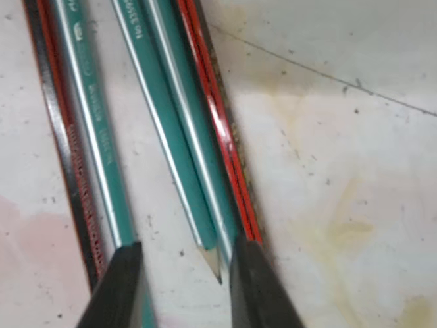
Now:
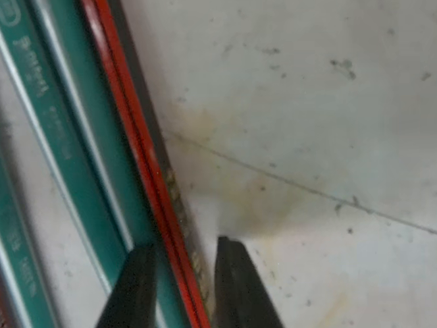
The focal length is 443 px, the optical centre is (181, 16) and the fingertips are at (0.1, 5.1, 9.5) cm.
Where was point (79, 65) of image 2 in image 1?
out of view
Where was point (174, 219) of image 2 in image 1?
[216, 91]
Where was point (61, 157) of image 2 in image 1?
[135, 36]
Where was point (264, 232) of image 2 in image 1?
[287, 113]
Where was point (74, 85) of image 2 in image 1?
out of view
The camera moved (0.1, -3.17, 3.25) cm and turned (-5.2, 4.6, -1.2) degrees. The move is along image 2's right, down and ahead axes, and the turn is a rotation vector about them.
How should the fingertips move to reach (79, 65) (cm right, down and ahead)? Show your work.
Match in image 1: out of view, so can't triangulate
Depth by eye ≈ 8.0 cm
Right of the camera = (x - centre x) * depth / focal length = (79 - 181) * 8.0 / 443 = -1.8 cm
Down from the camera = (y - centre y) * depth / focal length = (65 - 16) * 8.0 / 443 = 0.9 cm
Offset = (right, down, depth) - fingertips = (-1.8, 0.9, 8.0) - (0.1, 5.1, 9.5) = (-1.9, -4.2, -1.5) cm
Between the fingers? no
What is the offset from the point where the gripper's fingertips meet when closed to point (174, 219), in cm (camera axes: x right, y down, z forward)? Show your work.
Match in image 1: (216, 91)
Lens distortion: small
Without the rotation = (216, 91) rotated by (5.2, -4.6, 1.2) degrees = (179, 50)
Parallax in y = 50 - 219 = -169 px
Pixels from centre = 50 - 16 = 34 px
Depth = (focal length * move down - pixels from centre * move ahead) / parallax = (443 * (-3.17) - 34 * 3.25) / (-169) = (-1404.31 - 110.5) / (-169) = -1514.81 / (-169) = 9.0 cm
Right of the camera ≈ -0.2 cm
Down from the camera ≈ 3.8 cm
Offset = (right, down, depth) - fingertips = (-0.2, 3.8, 9.0) - (0.1, 5.1, 9.5) = (-0.3, -1.3, -0.5) cm
Between the fingers? maybe
